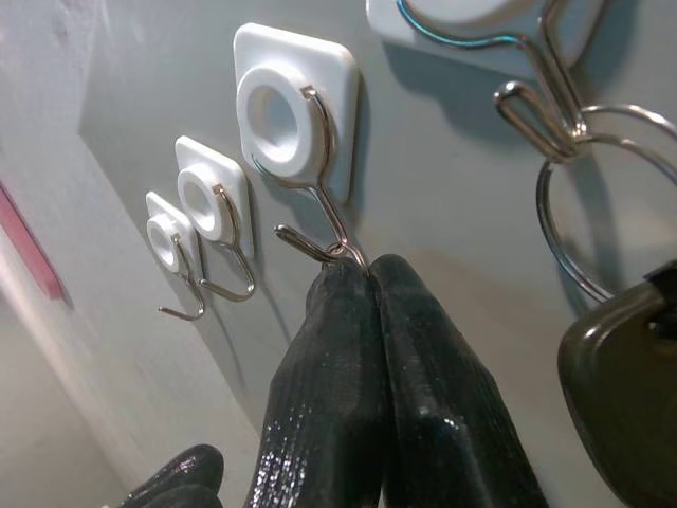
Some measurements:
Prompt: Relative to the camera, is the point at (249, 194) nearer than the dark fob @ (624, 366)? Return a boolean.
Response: false

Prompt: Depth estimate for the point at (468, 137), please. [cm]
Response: Its depth is about 8.1 centimeters.

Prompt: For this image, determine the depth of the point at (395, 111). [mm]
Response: Maybe 90 millimeters.

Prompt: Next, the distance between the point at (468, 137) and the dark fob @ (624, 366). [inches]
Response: Looks like 1.8 inches.

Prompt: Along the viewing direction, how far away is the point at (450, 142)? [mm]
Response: The depth is 84 millimeters.

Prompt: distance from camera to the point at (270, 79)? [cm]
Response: It's about 10.1 centimeters away.

